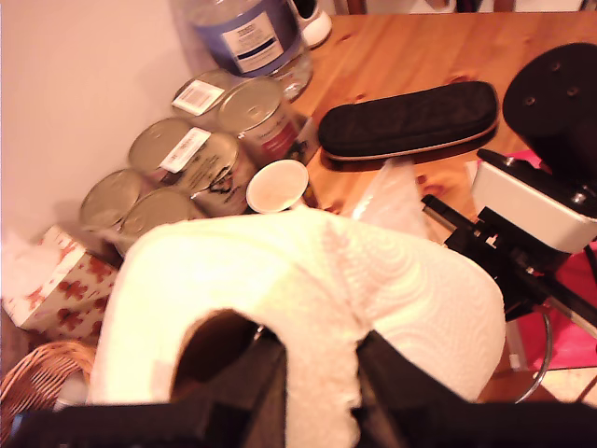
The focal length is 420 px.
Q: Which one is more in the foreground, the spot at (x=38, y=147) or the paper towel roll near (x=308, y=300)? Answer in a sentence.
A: Out of the spot at (x=38, y=147) and the paper towel roll near (x=308, y=300), closest to the camera is the paper towel roll near (x=308, y=300).
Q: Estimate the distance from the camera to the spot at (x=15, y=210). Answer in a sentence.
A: The distance between the lens and the spot at (x=15, y=210) is 0.551 meters.
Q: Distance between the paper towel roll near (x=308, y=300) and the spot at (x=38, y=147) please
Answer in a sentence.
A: From the paper towel roll near (x=308, y=300) to the spot at (x=38, y=147) it is 0.582 meters.
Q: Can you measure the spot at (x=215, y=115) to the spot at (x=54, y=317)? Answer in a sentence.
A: A straight line from the spot at (x=215, y=115) to the spot at (x=54, y=317) would be 0.334 meters long.
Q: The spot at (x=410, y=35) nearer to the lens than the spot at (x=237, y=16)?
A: no
